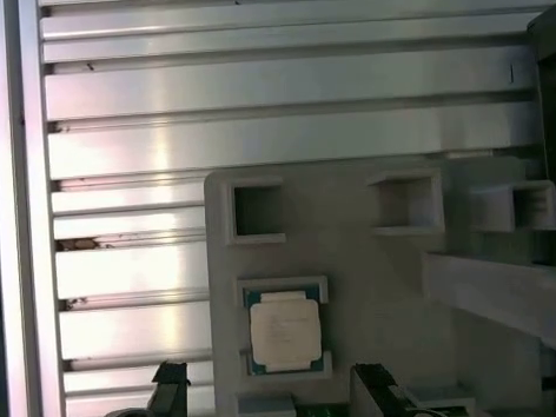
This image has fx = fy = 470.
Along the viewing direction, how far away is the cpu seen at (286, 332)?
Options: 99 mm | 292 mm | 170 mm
292 mm
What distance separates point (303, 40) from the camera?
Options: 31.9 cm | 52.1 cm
31.9 cm
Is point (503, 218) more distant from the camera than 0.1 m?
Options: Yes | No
Yes
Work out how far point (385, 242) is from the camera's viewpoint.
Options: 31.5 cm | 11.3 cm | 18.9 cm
31.5 cm
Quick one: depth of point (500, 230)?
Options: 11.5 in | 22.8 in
11.5 in
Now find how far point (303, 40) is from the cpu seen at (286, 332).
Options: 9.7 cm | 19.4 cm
19.4 cm
